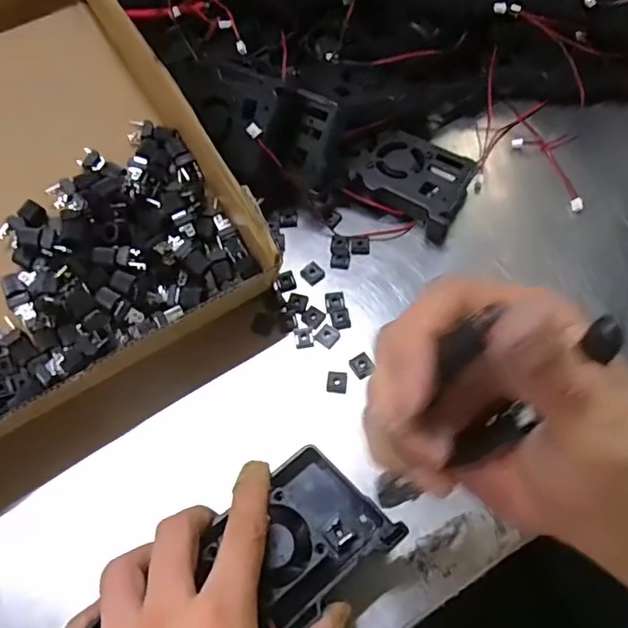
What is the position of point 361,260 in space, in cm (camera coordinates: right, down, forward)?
(3.4, -3.8, 39.3)

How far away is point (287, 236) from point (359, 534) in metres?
0.216

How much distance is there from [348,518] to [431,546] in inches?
2.10

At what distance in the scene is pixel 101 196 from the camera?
36.0cm

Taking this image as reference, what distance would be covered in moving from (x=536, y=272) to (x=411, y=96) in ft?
0.594

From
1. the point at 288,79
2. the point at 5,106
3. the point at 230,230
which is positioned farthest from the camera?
the point at 5,106

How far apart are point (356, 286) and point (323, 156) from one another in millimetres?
95

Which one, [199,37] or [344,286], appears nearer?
[344,286]

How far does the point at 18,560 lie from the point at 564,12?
0.548m

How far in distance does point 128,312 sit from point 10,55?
0.416 metres

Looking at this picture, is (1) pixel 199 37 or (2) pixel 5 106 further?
(2) pixel 5 106

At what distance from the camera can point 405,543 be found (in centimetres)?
30.4

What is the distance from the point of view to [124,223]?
357mm

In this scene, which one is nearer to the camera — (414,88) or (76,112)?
(414,88)

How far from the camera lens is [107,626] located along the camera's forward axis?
9.24 inches

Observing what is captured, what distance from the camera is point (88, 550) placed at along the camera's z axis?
0.318 metres

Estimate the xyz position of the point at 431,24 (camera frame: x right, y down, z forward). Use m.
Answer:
(0.096, -0.238, 0.450)

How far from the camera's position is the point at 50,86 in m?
0.602

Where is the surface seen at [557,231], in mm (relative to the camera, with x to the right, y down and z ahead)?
(175, -59, 395)

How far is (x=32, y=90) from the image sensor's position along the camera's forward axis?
23.44 inches

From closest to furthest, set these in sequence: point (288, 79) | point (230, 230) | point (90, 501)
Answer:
1. point (90, 501)
2. point (230, 230)
3. point (288, 79)

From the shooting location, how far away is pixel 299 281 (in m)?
0.386

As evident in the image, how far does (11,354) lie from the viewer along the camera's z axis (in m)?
0.342
